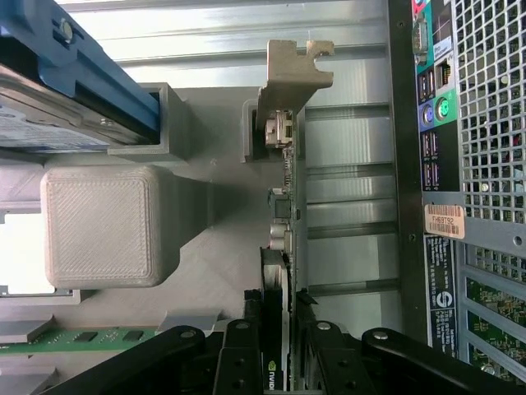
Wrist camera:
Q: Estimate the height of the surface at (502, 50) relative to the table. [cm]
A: 9
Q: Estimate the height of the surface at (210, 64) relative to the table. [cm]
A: 0
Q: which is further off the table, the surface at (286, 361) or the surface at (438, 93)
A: surface at (286, 361)
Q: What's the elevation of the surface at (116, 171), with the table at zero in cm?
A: 15
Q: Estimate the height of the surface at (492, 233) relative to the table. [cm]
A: 8
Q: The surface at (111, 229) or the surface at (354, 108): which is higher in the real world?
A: surface at (111, 229)
